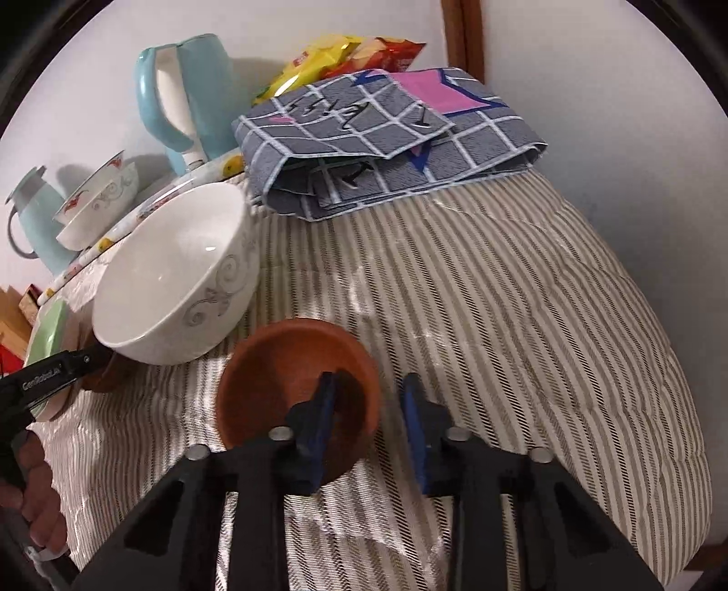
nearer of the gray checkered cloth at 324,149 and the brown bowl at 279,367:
brown bowl
